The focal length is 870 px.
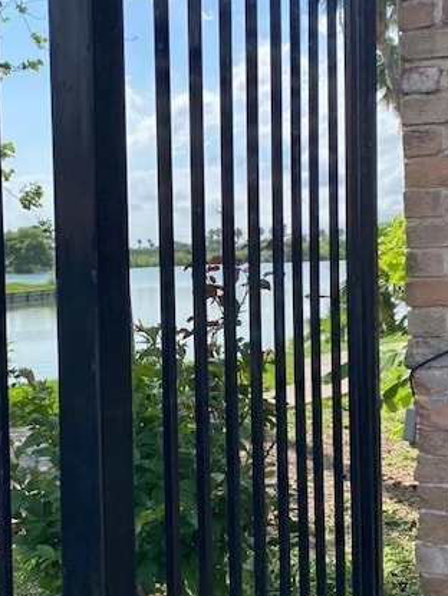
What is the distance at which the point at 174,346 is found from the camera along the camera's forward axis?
1.34m

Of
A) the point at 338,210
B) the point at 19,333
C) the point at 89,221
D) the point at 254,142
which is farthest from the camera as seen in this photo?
the point at 19,333

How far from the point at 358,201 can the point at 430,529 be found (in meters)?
0.83

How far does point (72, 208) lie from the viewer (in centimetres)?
115

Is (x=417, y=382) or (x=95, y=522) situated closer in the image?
(x=95, y=522)

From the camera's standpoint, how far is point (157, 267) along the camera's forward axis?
141 cm

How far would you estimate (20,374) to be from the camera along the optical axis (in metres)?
2.17

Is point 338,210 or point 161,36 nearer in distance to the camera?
point 161,36

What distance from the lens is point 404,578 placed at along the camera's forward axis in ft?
12.3

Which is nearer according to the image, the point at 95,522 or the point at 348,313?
the point at 95,522

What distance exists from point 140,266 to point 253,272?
0.78ft

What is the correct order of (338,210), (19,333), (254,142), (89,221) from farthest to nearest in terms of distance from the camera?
(19,333)
(338,210)
(254,142)
(89,221)

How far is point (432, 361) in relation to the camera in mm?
2136

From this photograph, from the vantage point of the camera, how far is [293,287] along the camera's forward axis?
1.82 m

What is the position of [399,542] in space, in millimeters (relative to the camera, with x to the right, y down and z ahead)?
(821, 1148, 4148)

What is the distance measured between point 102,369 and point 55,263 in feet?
0.52

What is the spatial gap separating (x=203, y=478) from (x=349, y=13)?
129 centimetres

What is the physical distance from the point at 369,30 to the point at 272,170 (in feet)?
2.43

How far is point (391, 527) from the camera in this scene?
439cm

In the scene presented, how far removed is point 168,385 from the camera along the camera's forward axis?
52.8 inches

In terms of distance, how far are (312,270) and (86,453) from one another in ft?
2.73

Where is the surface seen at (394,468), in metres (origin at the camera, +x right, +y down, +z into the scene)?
(1.06, 1.07, 5.53)

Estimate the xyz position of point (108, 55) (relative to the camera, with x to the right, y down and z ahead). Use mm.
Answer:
(-154, -322, 1153)
